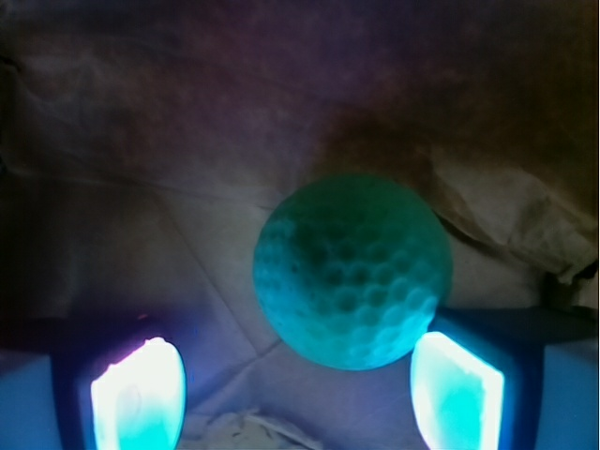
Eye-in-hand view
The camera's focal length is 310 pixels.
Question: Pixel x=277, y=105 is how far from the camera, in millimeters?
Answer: 68 millimeters

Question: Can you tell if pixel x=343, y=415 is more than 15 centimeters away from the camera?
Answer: no

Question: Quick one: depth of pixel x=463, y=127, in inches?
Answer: 2.4 inches

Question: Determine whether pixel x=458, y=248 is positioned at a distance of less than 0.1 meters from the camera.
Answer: yes

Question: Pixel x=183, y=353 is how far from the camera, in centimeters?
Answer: 7.5 centimeters

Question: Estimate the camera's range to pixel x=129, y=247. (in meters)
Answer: 0.080 meters

